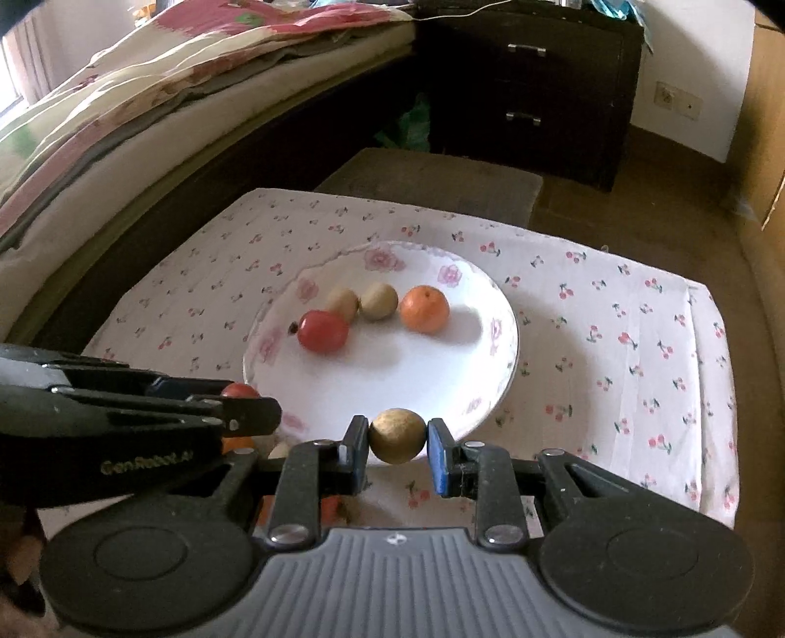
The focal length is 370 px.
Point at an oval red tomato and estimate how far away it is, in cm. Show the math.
Location: (323, 333)
Edges: (299, 325), (346, 339)
Apparent size = √((346 - 299)² + (339 - 325)²) = 49 px
Physical size ≈ 3.5 cm
Depth = focal length · physical size / apparent size = 370 · 3.5 / 49 = 26.4 cm
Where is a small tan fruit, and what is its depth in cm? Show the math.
Location: (342, 300)
Edges: (329, 294), (357, 311)
Apparent size = √((357 - 329)² + (311 - 294)²) = 33 px
Physical size ≈ 2.5 cm
Depth = focal length · physical size / apparent size = 370 · 2.5 / 33 = 28.0 cm
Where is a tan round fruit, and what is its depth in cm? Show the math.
Location: (396, 435)
Edges: (397, 408), (397, 463)
Apparent size = 463 - 408 = 55 px
Physical size ≈ 2.1 cm
Depth = focal length · physical size / apparent size = 370 · 2.1 / 55 = 14.1 cm
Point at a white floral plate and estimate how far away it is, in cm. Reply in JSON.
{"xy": [454, 375], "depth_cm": 24.4}
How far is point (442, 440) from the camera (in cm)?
11.4
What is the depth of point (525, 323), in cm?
27.3
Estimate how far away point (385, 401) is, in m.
0.240
